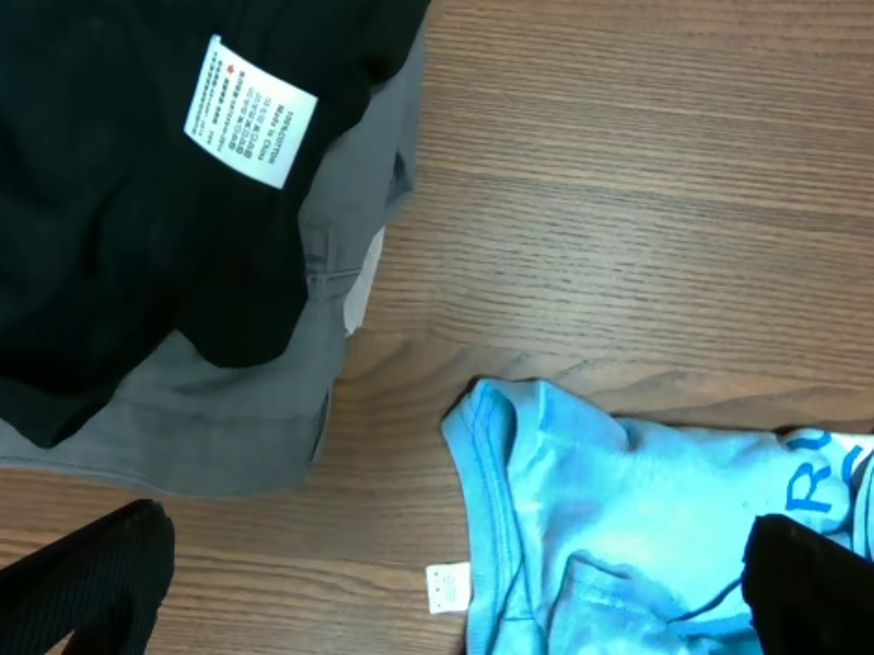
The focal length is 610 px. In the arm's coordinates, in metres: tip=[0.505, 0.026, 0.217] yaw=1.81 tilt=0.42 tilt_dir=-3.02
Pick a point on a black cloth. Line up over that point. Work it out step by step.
Black cloth: at (88, 192)
Where the gripper would land: (437, 371)
Gap right in the image ≈ -0.101 m
Gap up in the image ≈ 0.067 m
Image right, in the arm's axes = (cos(yaw), sin(yaw)) = (cos(1.81), sin(1.81)) = (-0.237, 0.972)
Image up, in the arm's axes = (-sin(yaw), cos(yaw)) = (-0.972, -0.237)
Move = gap right × image right + gap up × image up = -0.101 × (-0.237, 0.972) + 0.067 × (-0.972, -0.237) = (-0.041, -0.114) m
Target = tip + move = (0.505, 0.026) + (-0.041, -0.114) = (0.464, -0.088) m
Length of the move = √((-0.041)² + (-0.114)²) = 0.121 m
Lined up before the move (within 0.02 m)? 0.121 ≥ 0.02, so no
